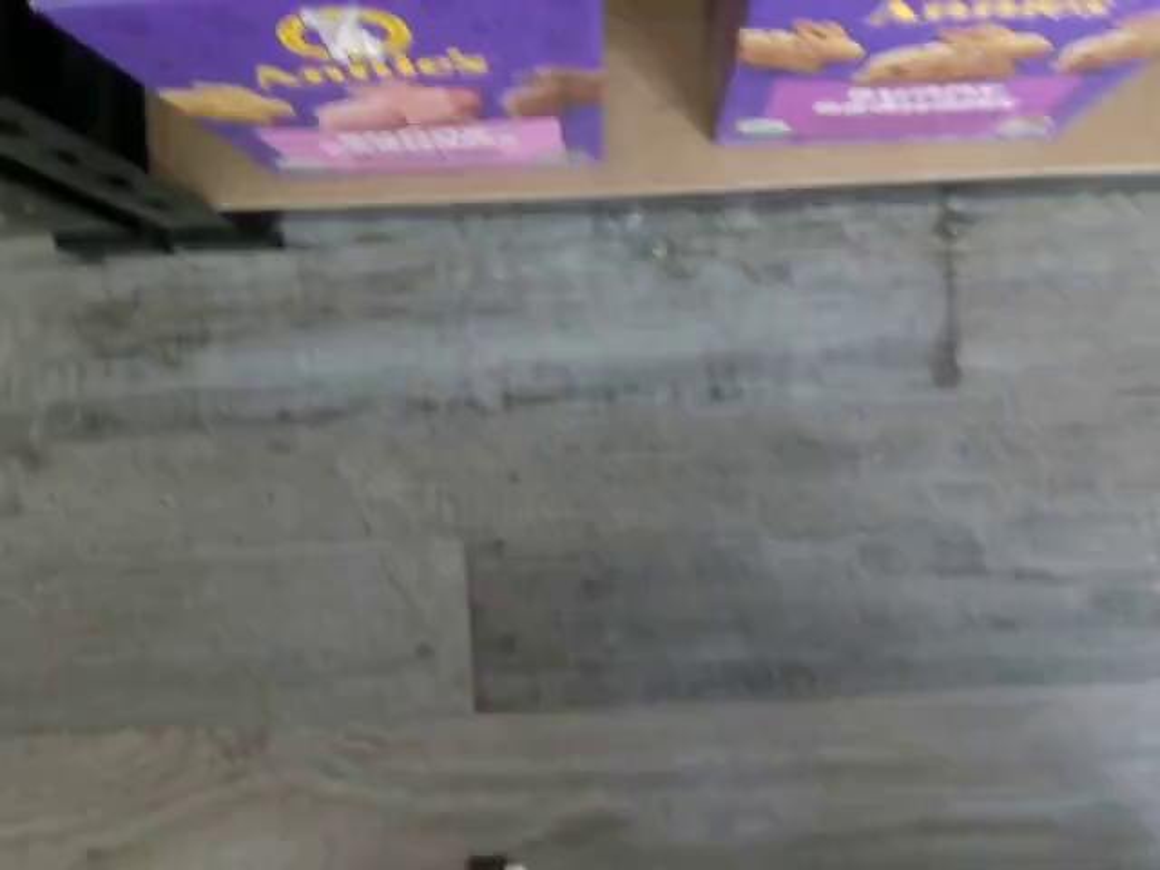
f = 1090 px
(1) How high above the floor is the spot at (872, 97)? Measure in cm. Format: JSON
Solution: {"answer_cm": 13.5}
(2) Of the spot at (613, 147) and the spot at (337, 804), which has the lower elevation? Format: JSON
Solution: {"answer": "spot at (337, 804)"}
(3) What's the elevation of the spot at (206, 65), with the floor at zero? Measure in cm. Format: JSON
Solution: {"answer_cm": 22.6}
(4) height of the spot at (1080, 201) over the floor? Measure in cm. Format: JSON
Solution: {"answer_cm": 0.0}
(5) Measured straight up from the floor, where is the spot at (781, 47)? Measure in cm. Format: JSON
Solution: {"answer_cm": 18.5}
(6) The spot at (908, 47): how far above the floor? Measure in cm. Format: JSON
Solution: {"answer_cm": 18.2}
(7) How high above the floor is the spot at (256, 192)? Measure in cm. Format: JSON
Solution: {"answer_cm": 7.4}
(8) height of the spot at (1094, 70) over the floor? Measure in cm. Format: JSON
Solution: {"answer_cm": 15.4}
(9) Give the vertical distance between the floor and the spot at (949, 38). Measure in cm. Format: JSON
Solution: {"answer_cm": 18.8}
